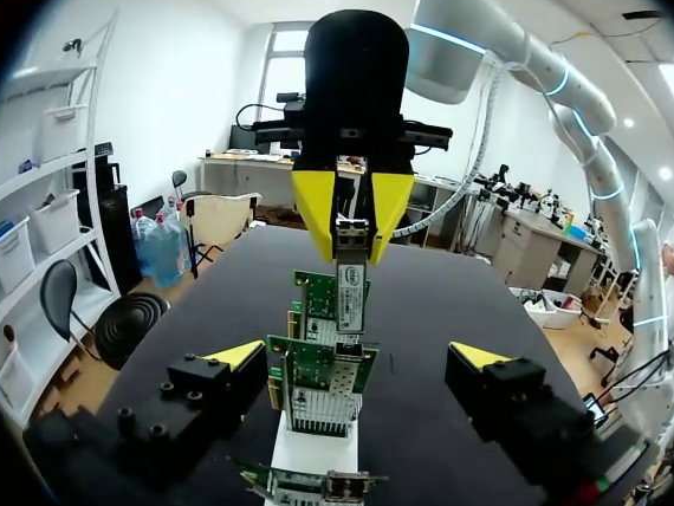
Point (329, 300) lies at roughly 21.4 cm from the camera.
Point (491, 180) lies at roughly 196.8 cm from the camera.
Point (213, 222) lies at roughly 129.2 cm from the camera.
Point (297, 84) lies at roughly 262.1 cm from the camera.
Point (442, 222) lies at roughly 287.9 cm from the camera.
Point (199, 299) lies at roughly 36.5 cm from the camera.
